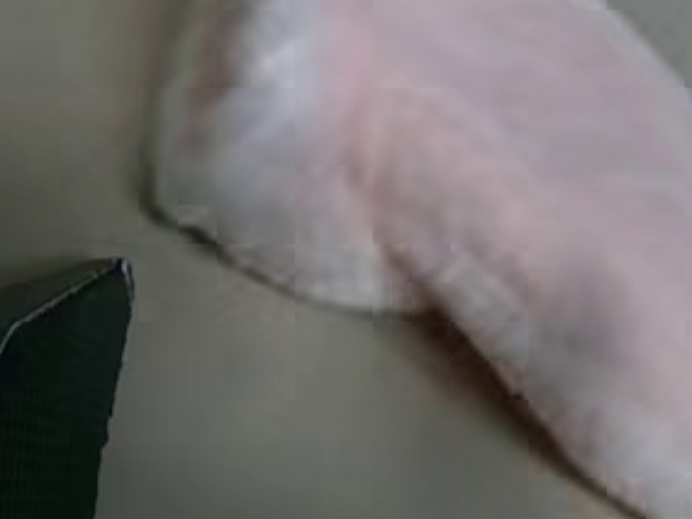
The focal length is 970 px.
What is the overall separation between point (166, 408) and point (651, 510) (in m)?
0.077

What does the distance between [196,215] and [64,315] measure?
36 mm

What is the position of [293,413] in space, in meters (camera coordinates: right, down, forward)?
(-0.006, 0.018, 0.115)

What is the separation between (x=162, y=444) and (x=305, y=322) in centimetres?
2.7

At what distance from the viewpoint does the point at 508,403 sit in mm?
137

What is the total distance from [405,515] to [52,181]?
57 millimetres

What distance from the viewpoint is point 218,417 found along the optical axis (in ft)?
0.352

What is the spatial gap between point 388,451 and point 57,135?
5.5 centimetres

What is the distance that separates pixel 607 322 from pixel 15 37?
0.091 meters

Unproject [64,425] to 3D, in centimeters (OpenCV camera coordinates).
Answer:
(-2.4, 1.4, 8.3)

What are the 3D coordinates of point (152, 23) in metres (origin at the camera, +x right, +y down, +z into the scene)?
(-0.026, -0.031, 0.126)

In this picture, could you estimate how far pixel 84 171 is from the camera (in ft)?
0.365

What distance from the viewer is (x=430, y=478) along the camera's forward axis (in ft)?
0.401

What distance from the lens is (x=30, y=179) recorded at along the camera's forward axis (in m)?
0.106

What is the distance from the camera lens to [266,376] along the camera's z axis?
0.114 meters

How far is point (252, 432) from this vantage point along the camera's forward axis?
10.9 cm

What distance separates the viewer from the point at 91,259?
107 mm

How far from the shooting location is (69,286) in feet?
0.286
